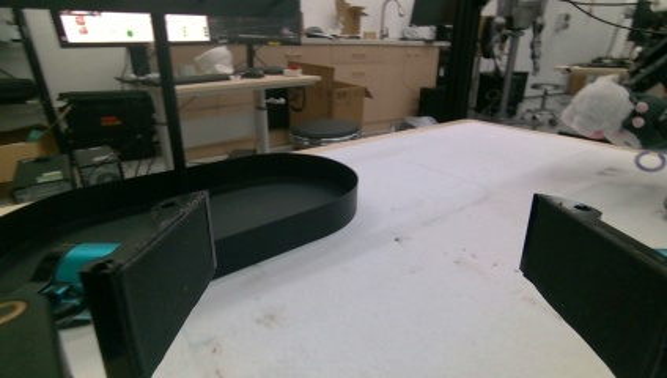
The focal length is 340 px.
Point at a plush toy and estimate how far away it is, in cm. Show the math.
Pixel: (619, 115)
Edges: (610, 143), (624, 88)
Apparent size = √((624 - 610)² + (143 - 88)²) = 57 px
Actual size ≈ 5.9 cm
Distance from the camera = focal length × actual size / apparent size = 340 × 5.9 / 57 = 35.2 cm
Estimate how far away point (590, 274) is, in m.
0.072
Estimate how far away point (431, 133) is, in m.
0.627
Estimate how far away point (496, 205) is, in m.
0.346
